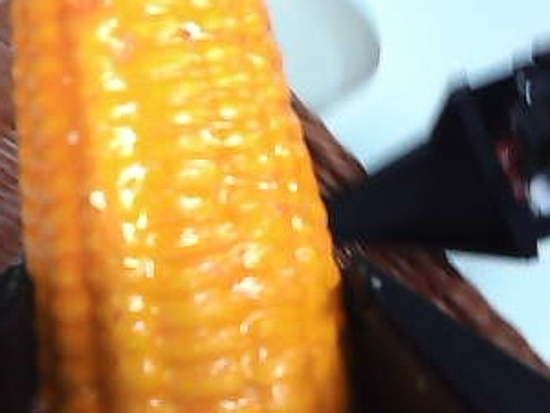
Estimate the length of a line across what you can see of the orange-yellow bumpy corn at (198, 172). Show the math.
True span ≈ 4.3 cm
Opposite edges: (23, 196), (310, 158)
Span in pixels = √((310 − 23)² + (196 − 158)²) = 290 px
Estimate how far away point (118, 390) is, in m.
0.106
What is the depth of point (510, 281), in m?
0.565
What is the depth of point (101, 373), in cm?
10.7
